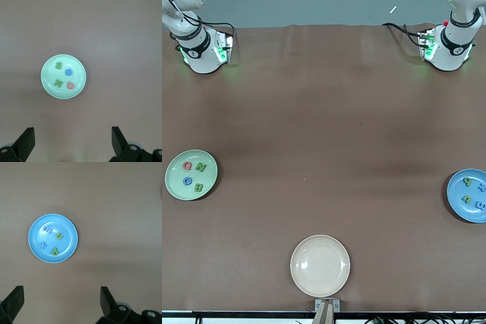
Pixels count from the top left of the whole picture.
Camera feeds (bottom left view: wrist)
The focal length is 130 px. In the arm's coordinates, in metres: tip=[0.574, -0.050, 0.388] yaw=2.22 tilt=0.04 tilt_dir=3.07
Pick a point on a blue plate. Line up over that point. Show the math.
Blue plate: pixel (66, 248)
Going straight down, the gripper lands at: (65, 254)
Gap right in the image ≈ 0.003 m
Gap up in the image ≈ 0.024 m
Image right, in the arm's axes = (cos(yaw), sin(yaw)) = (cos(2.22), sin(2.22)) = (-0.605, 0.797)
Image up, in the arm's axes = (-sin(yaw), cos(yaw)) = (-0.797, -0.605)
Move = gap right · image right + gap up · image up = 0.003 · (-0.605, 0.797) + 0.024 · (-0.797, -0.605) = (-0.021, -0.012) m
Goal = tip + move = (0.574, -0.050) + (-0.021, -0.012) = (0.553, -0.062) m
Distance to move = √((-0.021)² + (-0.012)²) = 0.024 m
Lined up to begin with (within 0.02 m)? 0.024 ≥ 0.02, so no
